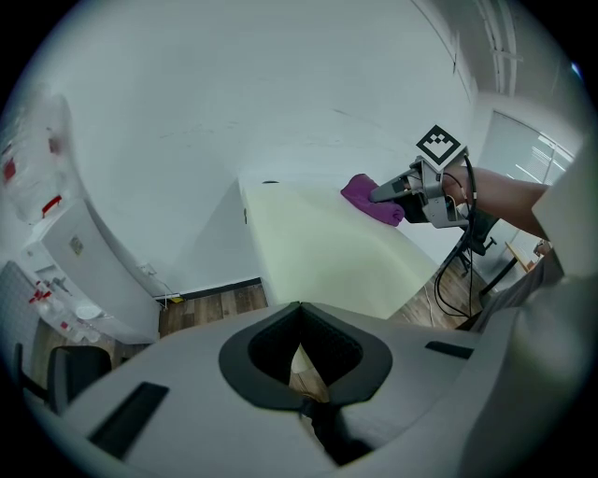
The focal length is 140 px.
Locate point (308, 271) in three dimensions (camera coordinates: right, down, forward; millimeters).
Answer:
(10, 35, 143)

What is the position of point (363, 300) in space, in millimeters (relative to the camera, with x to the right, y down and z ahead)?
(66, 64, 130)

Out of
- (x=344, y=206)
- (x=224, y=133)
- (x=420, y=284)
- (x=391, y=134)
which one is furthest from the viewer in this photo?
(x=391, y=134)

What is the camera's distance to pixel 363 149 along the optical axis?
2.173 feet

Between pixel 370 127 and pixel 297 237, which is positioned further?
pixel 370 127

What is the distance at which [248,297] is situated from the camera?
0.935 meters

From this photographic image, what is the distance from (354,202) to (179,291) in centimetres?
113.6

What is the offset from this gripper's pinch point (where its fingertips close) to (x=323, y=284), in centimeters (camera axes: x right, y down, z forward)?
(1.6, -0.6, 2.6)

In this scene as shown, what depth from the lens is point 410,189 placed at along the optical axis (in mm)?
200

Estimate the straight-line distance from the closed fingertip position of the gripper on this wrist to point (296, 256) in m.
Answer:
0.055

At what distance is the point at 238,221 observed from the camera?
0.652 m

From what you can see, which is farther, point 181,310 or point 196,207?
point 181,310

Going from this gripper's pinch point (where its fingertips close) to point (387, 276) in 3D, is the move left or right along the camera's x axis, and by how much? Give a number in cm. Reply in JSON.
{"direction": "right", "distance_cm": 9.6}

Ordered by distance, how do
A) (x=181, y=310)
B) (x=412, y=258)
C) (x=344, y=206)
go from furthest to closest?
(x=181, y=310) → (x=344, y=206) → (x=412, y=258)

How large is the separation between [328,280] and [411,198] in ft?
0.776

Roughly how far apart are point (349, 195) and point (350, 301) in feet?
0.820

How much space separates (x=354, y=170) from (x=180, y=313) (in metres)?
1.459

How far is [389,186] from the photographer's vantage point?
225mm

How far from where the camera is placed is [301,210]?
226 millimetres

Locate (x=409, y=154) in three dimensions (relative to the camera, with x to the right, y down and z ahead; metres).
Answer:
(0.827, -0.626, 0.811)

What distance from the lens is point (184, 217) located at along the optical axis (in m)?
0.518

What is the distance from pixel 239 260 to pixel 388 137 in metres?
1.170

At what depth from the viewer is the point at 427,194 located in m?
0.169

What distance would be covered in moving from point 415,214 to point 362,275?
20.2cm

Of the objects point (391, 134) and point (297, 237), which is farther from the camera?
point (391, 134)

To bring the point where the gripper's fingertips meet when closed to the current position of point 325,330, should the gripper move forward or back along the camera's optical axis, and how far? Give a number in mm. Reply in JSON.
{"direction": "back", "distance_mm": 33}

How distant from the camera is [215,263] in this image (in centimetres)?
75.0
